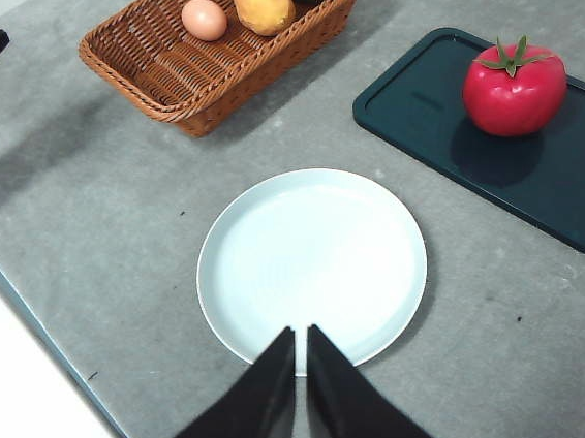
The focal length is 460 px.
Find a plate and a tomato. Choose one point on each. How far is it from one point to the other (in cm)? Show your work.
Plate: pixel (311, 262), depth ≈ 39.0 cm
Tomato: pixel (515, 89), depth ≈ 37.6 cm
Gap across the image ≈ 21.5 cm
Depth gap = 39.0 − 37.6 = 1.4 cm
Straight-line distance = √(gap across the image² + depth gap²) = √(21.5² + 1.4²) = 21.5 cm
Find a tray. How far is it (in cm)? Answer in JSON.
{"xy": [539, 180], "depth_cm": 39.7}
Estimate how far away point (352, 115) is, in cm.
46.8
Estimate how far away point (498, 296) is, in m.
0.355
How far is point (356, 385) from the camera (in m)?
0.089
